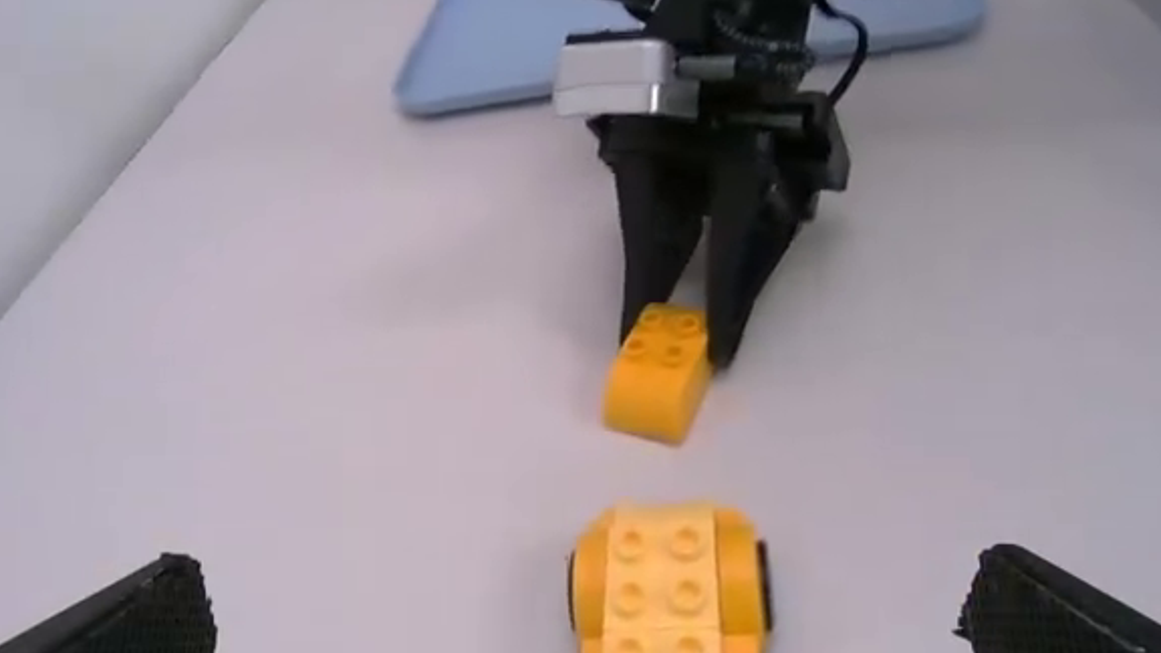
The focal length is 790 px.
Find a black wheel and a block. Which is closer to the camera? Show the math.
Black wheel: at (762, 555), depth ≈ 23.7 cm
Block: at (660, 373), depth ≈ 29.6 cm
Comparison: 23.7 < 29.6
Answer: black wheel
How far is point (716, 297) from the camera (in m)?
0.30
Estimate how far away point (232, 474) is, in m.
0.33
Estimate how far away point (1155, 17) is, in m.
0.44
